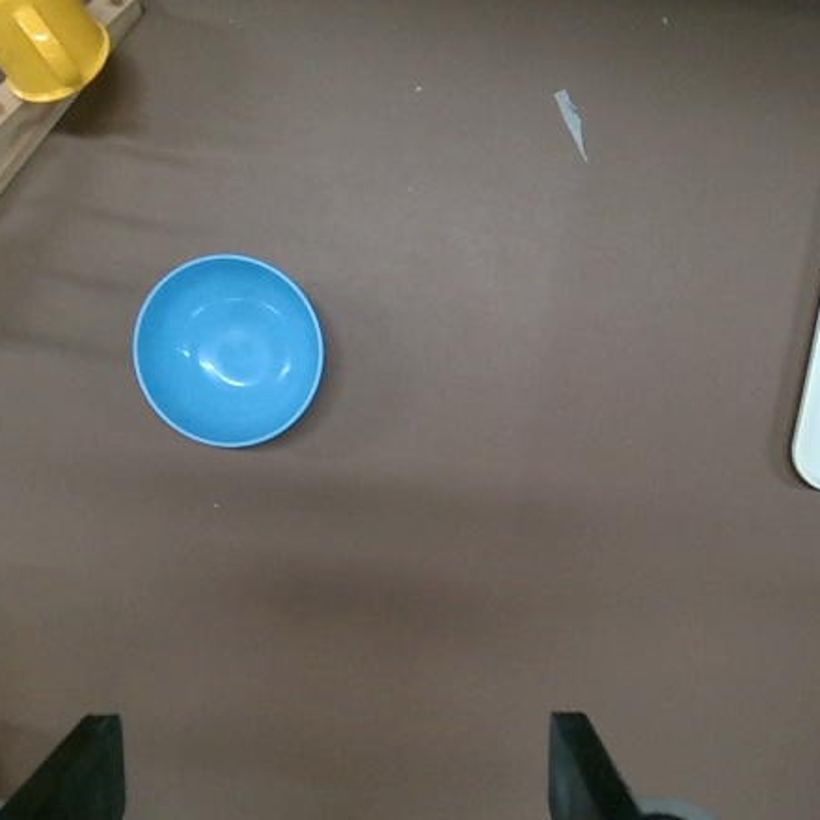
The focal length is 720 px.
Horizontal alignment with the blue bowl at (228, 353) requires moving which way, left or right?
left
Vertically, in the gripper's view, how far is the blue bowl from the jaws' center line, in cm? Round it.
up by 11 cm
distance from camera to the blue bowl, in cm? Round it.
54 cm
